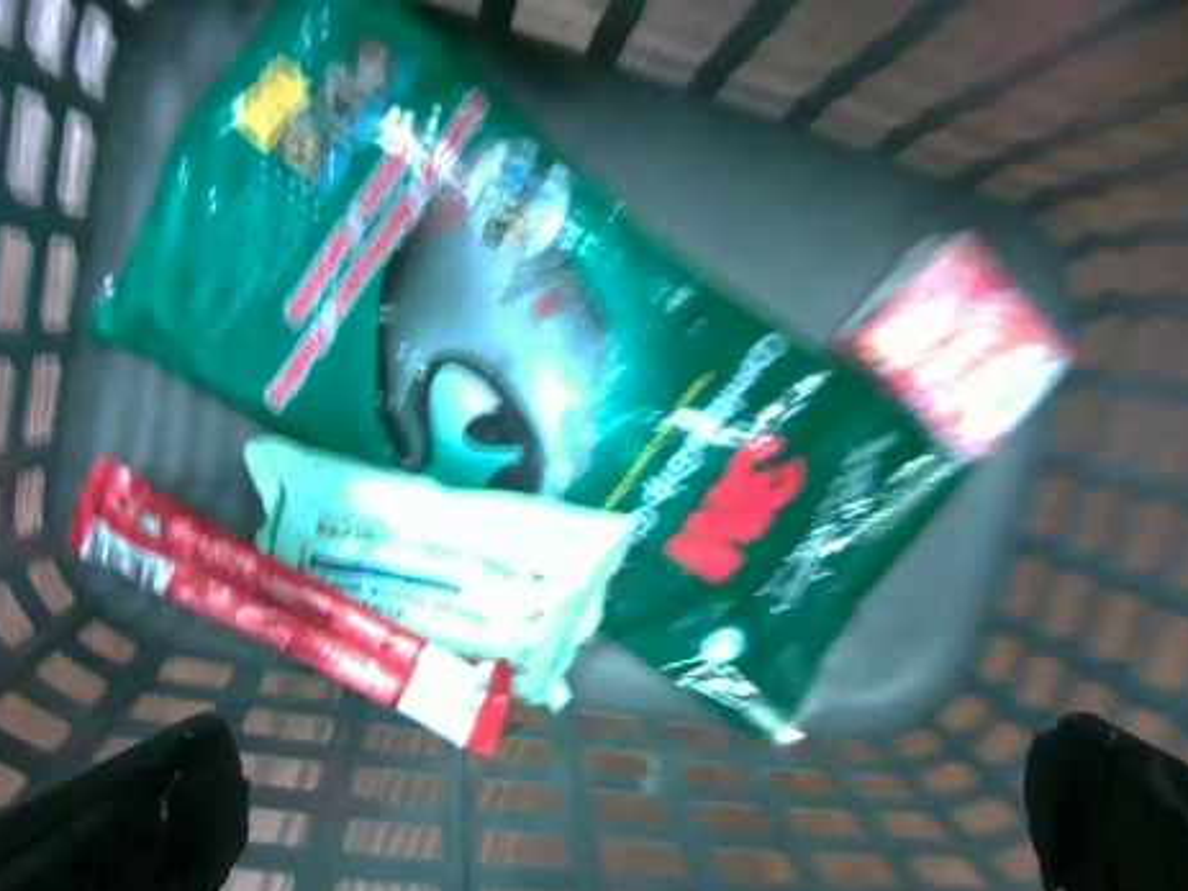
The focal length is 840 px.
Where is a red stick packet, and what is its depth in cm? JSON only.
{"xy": [142, 537], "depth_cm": 26.3}
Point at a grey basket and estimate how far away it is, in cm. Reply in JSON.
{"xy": [1186, 573], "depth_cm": 28.0}
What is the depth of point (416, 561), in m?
0.275
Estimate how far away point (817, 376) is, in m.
0.303
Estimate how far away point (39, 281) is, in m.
0.237
